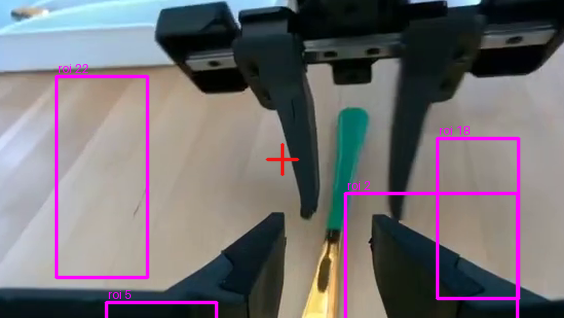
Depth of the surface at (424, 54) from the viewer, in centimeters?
13.7 cm
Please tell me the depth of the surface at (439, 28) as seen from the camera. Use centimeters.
13.1 cm
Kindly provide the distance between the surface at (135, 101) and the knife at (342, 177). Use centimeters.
20.6 cm
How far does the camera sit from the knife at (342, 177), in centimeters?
20.6 cm
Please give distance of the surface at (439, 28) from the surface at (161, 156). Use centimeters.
19.9 cm
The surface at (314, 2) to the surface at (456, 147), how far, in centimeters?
13.2 cm
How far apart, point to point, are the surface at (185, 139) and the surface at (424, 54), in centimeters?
18.3 cm
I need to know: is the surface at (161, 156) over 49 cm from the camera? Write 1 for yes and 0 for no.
0
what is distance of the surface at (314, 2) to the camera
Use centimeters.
15.3 cm
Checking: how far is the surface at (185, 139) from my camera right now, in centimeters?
25.9 cm
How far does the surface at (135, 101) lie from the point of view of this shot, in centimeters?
30.3 cm
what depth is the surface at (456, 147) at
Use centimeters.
21.4 cm
